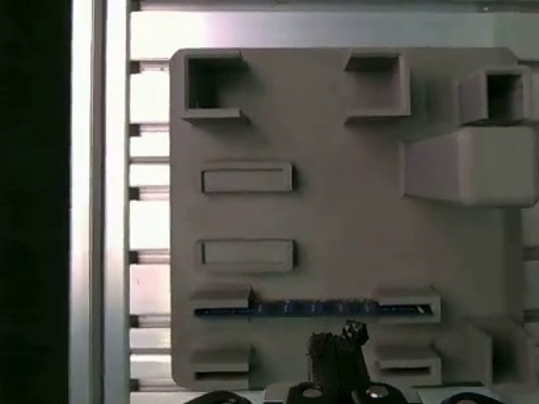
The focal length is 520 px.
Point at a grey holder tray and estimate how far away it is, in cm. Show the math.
Position in the image: (354, 184)
Edges: (172, 219), (519, 219)
Size in the image = 519 - 172 = 347 px
True size ~ 21.5 cm
Distance from the camera = focal length * true size / size in the image = 520 * 21.5 / 347 = 32.2 cm
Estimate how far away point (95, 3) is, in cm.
32.8
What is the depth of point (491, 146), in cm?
18.4
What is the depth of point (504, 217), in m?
0.323
